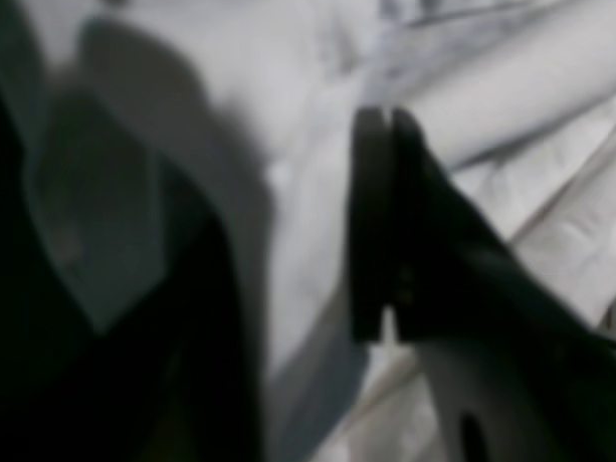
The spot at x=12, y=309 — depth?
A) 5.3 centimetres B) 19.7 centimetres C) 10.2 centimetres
C
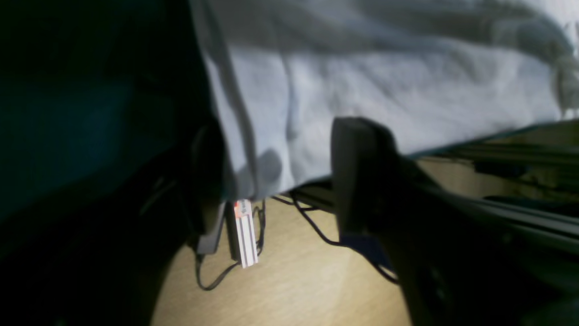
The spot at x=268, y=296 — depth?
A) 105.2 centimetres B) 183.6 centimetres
A
